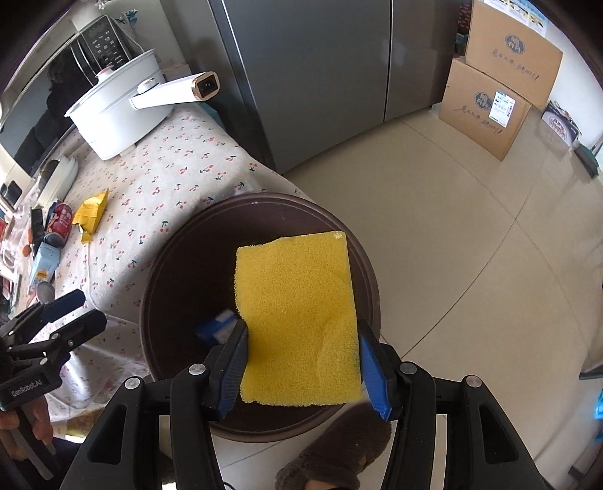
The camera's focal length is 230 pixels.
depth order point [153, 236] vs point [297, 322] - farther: Point [153, 236].
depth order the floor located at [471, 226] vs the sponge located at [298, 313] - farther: The floor.
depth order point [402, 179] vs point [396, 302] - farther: Point [402, 179].
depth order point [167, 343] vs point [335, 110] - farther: Point [335, 110].
